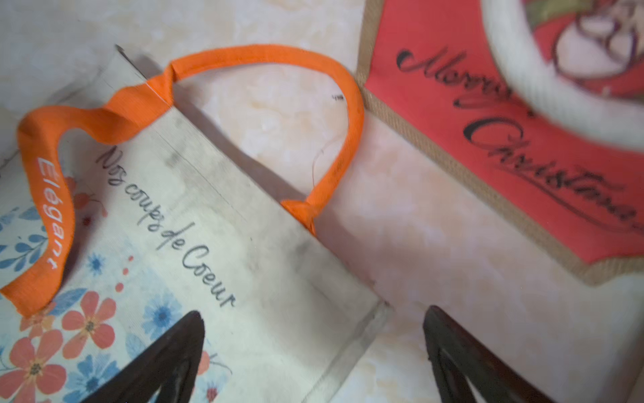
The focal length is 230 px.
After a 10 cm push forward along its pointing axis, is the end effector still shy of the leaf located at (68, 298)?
Nope
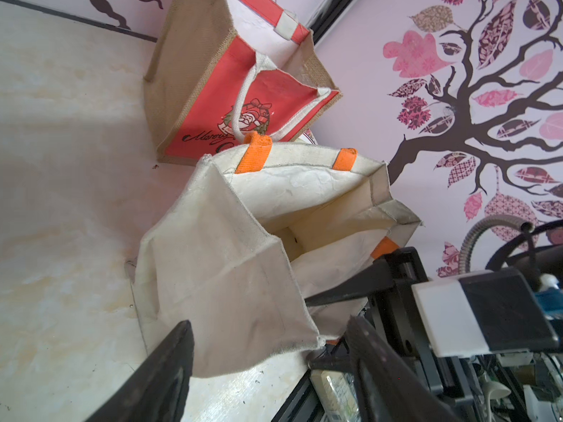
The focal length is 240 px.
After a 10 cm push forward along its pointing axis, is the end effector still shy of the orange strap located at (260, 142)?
Yep
